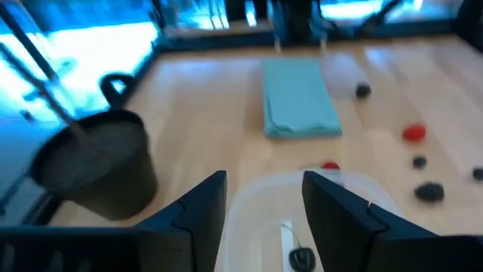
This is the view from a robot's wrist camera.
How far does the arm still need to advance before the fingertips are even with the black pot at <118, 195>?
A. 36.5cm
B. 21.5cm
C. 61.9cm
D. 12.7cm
D
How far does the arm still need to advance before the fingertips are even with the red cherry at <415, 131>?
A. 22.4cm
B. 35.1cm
A
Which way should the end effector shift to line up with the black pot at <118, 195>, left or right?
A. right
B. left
B
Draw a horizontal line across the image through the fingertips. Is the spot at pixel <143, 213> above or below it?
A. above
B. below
B
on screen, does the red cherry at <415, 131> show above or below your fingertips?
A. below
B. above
B
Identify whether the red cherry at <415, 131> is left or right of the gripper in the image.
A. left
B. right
B
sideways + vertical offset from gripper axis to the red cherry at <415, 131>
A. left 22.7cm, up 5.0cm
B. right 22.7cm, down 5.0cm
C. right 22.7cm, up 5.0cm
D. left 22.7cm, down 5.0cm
B
